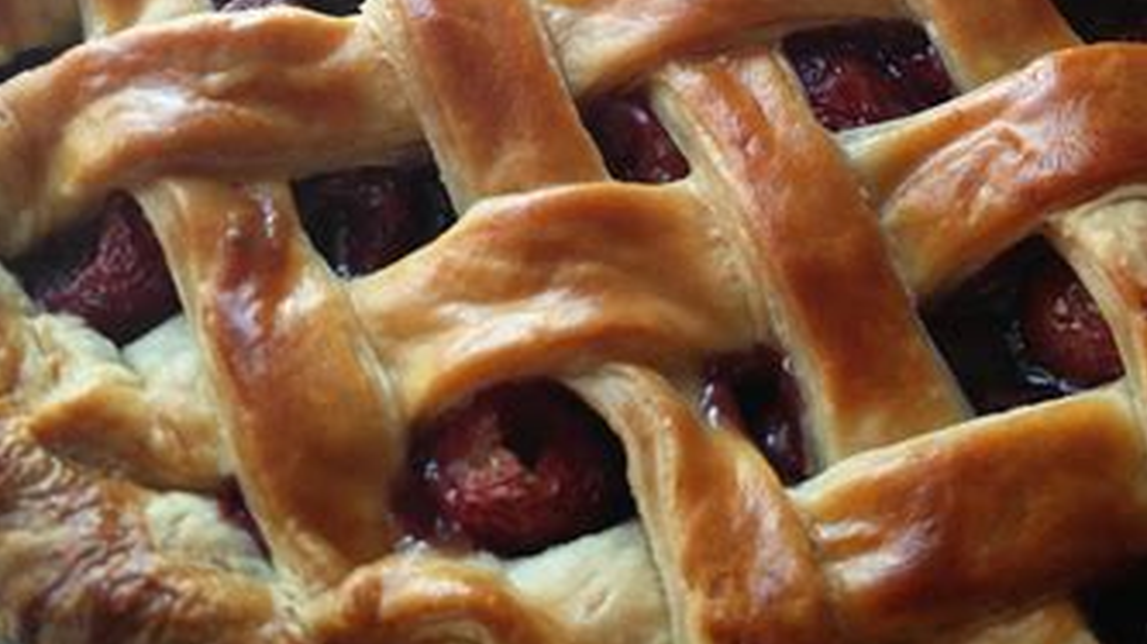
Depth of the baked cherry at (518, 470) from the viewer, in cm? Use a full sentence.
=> The range from the camera to the baked cherry at (518, 470) is 32.3 cm.
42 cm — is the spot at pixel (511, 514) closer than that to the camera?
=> Yes
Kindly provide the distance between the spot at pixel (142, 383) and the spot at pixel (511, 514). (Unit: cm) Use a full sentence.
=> In the real scene, the spot at pixel (142, 383) and the spot at pixel (511, 514) are separated by 4.5 cm, point to point.
